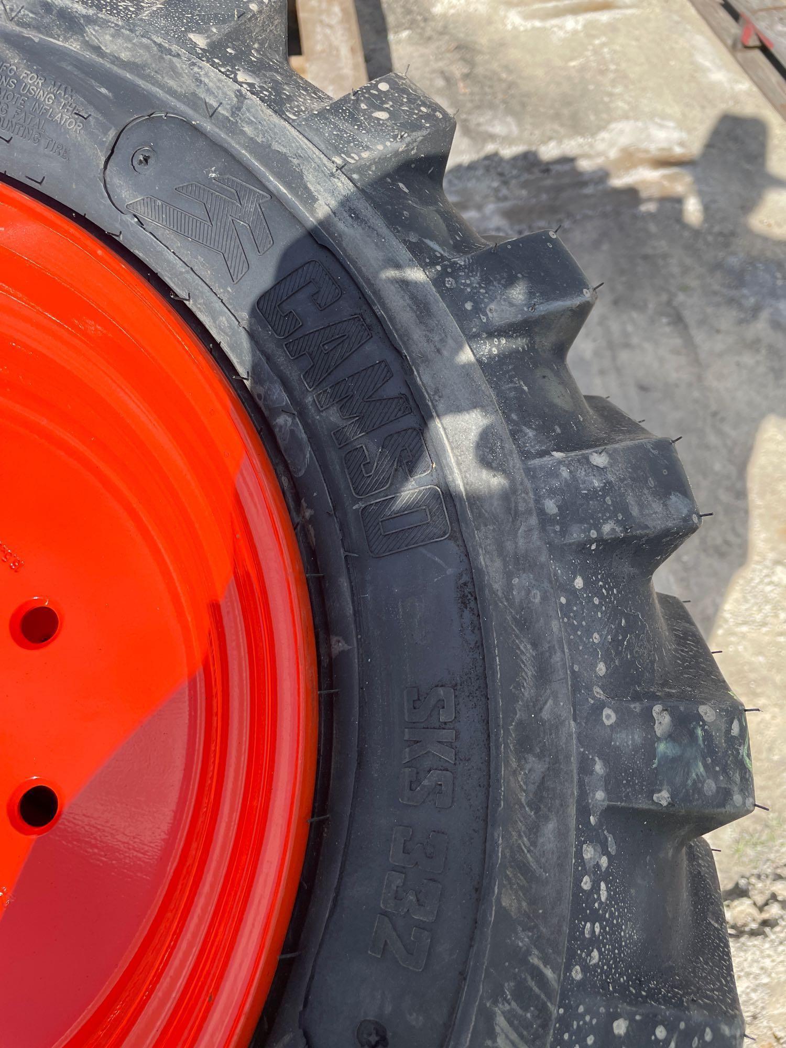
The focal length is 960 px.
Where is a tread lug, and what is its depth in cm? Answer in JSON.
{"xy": [616, 500], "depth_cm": 43.1}
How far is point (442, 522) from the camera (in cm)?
42.7
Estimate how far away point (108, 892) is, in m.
0.444
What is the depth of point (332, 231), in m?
0.451
